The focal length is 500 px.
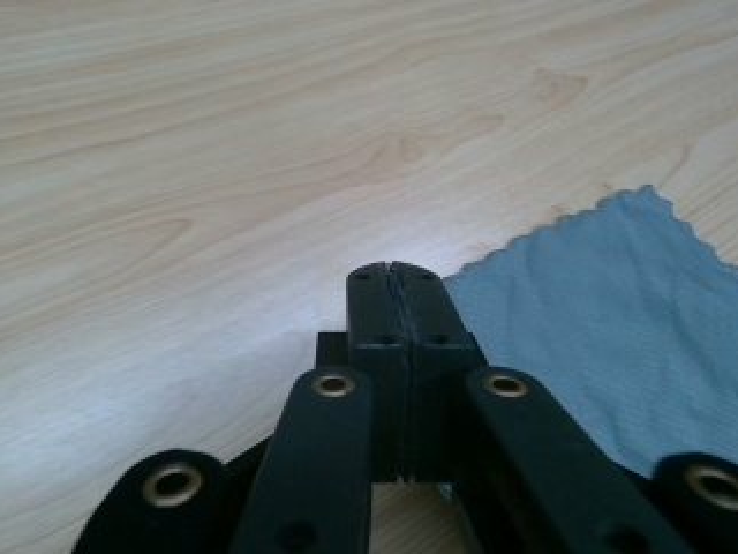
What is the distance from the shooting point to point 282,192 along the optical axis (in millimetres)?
208

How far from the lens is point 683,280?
22.8 centimetres

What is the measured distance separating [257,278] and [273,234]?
21 mm

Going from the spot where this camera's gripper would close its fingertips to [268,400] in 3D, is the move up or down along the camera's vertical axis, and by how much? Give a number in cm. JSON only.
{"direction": "down", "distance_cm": 3.4}

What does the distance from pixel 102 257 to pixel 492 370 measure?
6.09 inches

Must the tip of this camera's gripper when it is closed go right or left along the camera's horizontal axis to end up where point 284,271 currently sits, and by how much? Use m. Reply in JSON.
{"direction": "left", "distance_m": 0.035}

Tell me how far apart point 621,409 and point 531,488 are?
158mm

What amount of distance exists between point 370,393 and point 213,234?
13.8 cm

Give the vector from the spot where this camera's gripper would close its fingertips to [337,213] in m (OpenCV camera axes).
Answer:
(-0.016, -0.034, 0.095)

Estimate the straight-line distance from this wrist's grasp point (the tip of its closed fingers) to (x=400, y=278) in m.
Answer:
0.008

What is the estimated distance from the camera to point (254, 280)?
186 mm

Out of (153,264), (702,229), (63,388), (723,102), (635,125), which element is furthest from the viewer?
(723,102)

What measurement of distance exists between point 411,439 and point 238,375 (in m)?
0.098

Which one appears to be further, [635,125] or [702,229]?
[635,125]

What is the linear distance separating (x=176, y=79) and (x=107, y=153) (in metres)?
0.052

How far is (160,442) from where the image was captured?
0.153 meters

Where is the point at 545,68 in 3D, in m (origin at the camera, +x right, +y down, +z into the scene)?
(0.098, -0.117, 0.286)

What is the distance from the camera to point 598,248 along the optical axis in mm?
227

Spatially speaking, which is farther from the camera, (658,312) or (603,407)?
(658,312)

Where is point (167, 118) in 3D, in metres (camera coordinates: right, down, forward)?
(-0.089, -0.070, 0.215)

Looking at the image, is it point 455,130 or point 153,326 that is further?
point 455,130

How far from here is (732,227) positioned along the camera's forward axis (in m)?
0.250

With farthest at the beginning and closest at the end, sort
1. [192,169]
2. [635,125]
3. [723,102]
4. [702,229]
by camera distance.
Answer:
1. [723,102]
2. [635,125]
3. [702,229]
4. [192,169]

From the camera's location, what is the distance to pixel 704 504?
0.057 m

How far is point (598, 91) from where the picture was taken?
0.284 meters

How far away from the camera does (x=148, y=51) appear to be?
0.763ft

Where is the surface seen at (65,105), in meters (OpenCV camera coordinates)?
(-0.131, -0.074, 0.208)
